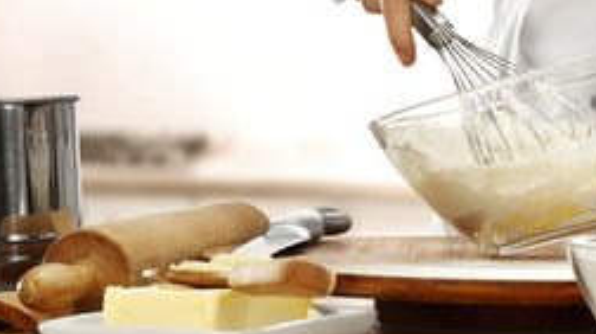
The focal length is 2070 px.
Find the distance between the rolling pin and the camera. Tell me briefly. Roughly 1.27 m from the viewpoint.
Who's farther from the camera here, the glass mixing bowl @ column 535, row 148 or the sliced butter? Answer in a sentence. The glass mixing bowl is more distant.
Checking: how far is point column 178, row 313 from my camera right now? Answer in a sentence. It's 1.13 m away.
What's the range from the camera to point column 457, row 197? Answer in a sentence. The depth is 1.32 m.
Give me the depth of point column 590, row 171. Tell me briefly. Looks like 1.30 m.
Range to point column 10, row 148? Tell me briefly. Close to 1.32 m.
